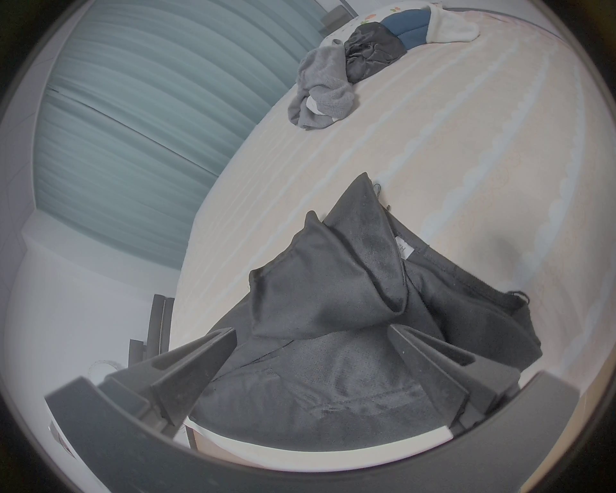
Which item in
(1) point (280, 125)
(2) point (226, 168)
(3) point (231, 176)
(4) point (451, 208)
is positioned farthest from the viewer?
(2) point (226, 168)

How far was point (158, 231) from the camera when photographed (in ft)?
5.109

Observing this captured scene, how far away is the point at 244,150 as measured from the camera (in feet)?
2.629

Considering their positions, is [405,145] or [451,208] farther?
[405,145]

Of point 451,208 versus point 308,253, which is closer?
point 451,208

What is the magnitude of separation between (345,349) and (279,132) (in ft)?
1.939

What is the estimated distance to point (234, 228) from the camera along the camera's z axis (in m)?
0.408

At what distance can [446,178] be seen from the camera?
0.114m

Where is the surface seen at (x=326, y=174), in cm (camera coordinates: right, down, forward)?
(2.8, -10.4, 22.6)

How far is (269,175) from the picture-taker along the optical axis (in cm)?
36.8

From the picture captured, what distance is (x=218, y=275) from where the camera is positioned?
385mm

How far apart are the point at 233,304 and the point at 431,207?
0.325 m

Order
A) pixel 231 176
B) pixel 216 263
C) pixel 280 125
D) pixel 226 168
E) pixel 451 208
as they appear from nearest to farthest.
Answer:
pixel 451 208 → pixel 216 263 → pixel 280 125 → pixel 231 176 → pixel 226 168

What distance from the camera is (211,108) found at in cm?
94.7

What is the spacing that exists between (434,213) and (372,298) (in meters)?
0.087

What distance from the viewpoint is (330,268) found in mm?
152

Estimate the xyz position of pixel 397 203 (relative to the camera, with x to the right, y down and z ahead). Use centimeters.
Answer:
(8.5, -4.1, 14.3)

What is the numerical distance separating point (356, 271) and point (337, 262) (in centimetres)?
2.3

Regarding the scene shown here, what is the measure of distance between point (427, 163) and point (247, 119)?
1.505 metres

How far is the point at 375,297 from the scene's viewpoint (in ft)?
0.377

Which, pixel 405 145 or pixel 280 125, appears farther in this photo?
pixel 280 125

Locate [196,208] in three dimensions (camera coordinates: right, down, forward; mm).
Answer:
(-1178, -417, 1549)

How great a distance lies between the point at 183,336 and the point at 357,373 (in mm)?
676
